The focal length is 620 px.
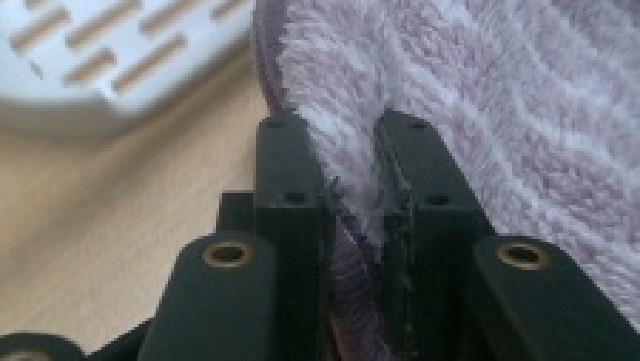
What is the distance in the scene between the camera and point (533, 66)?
0.141 metres

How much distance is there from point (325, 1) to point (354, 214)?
0.127 ft

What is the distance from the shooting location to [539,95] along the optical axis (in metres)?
0.139

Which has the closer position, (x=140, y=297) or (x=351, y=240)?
(x=351, y=240)

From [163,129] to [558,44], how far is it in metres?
0.095

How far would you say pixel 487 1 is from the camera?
0.451ft

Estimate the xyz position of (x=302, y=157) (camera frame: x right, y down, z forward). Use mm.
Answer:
(-3, -3, 91)

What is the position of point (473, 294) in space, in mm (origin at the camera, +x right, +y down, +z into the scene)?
(18, 13, 74)

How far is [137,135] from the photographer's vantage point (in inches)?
5.68

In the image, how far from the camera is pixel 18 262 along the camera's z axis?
128 mm

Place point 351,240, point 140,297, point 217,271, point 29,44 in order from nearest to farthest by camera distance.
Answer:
point 217,271 < point 351,240 < point 140,297 < point 29,44

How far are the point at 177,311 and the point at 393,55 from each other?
73 mm

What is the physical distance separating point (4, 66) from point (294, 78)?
0.071 m

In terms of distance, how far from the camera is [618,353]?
2.32 inches

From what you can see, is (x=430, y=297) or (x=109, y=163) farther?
(x=109, y=163)

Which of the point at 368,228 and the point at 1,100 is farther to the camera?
the point at 1,100

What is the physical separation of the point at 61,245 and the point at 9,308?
1.6cm

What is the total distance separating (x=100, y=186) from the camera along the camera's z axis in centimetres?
13.8

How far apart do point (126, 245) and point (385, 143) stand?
6.5cm

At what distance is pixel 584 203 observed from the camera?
129mm

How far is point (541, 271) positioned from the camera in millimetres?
71

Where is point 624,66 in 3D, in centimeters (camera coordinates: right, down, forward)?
(7.2, -2.7, 14.8)

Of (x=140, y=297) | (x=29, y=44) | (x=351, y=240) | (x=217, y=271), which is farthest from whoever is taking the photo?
(x=29, y=44)
